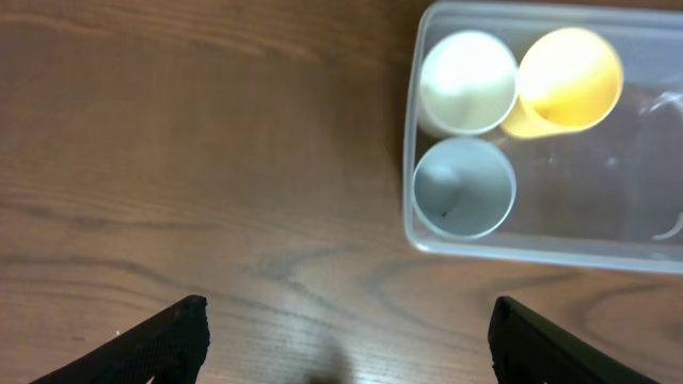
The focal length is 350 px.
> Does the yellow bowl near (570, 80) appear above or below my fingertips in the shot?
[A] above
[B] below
A
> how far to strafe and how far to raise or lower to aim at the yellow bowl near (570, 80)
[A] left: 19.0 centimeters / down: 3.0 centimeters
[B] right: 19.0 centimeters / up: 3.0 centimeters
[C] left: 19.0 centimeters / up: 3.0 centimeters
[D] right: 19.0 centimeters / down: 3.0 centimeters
B
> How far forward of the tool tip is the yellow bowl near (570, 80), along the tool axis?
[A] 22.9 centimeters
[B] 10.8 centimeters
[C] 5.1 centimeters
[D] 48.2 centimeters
A
